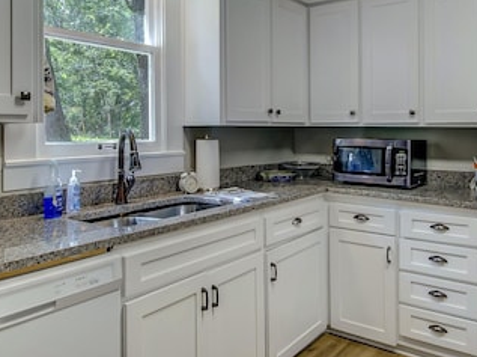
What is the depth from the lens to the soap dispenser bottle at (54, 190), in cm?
190.4
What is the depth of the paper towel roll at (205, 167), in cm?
272.9
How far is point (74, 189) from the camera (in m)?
2.000
